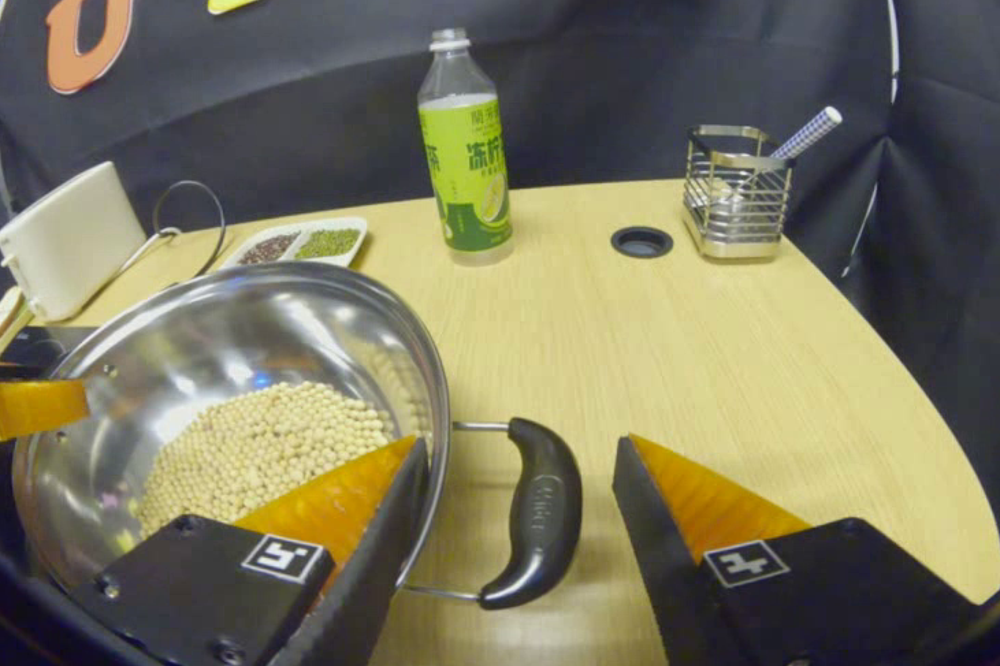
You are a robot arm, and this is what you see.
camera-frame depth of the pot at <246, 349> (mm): 237
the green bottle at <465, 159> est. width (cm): 6.0
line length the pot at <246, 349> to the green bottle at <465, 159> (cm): 21.6
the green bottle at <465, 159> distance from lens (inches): 12.4
